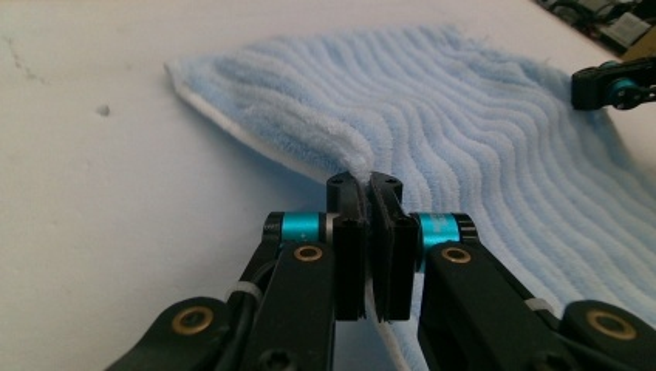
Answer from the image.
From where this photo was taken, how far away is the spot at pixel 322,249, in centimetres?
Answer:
7.2 cm
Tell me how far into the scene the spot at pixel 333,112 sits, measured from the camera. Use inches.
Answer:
6.7 in
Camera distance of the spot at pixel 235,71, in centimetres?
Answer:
17.2 cm
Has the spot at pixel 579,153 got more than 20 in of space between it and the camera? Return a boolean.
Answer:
False
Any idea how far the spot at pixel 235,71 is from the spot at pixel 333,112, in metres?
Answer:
0.054 m
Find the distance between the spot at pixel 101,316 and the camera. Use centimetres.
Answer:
10.1 cm
